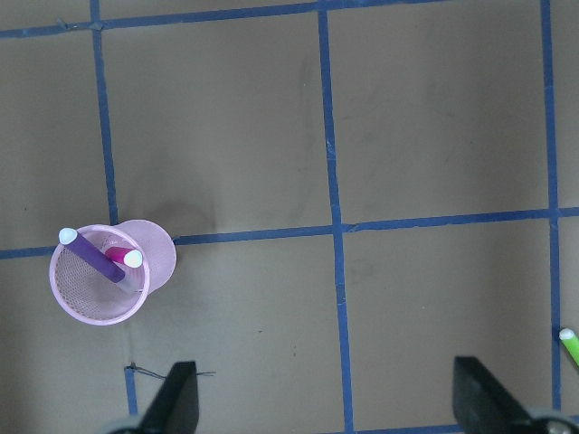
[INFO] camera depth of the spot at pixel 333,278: 46.9cm
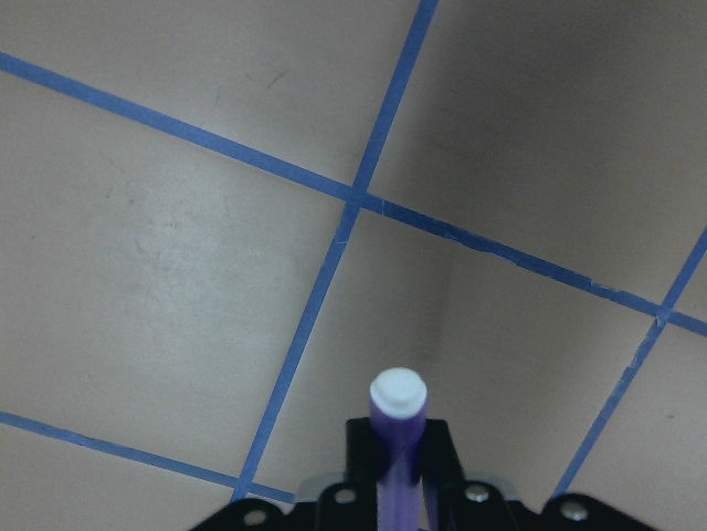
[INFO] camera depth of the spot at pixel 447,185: 33.5cm
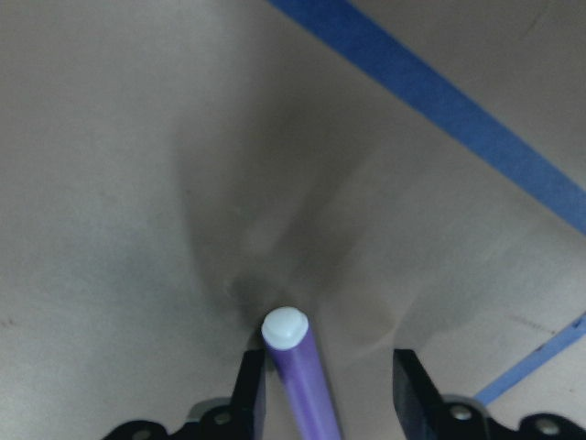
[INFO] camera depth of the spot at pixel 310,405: 15.0cm
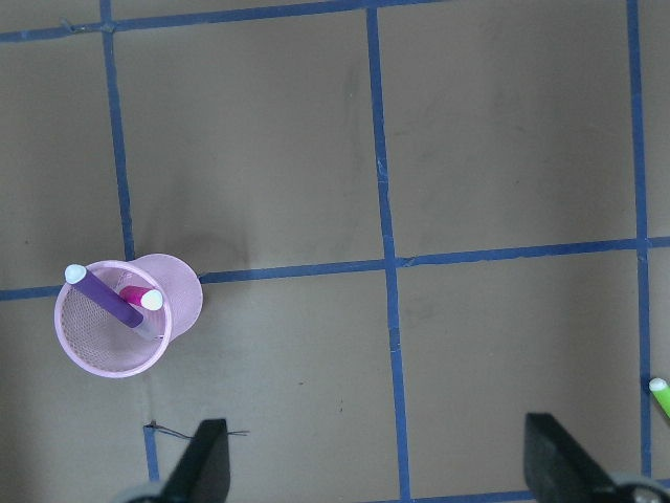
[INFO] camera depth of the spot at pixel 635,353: 46.5cm
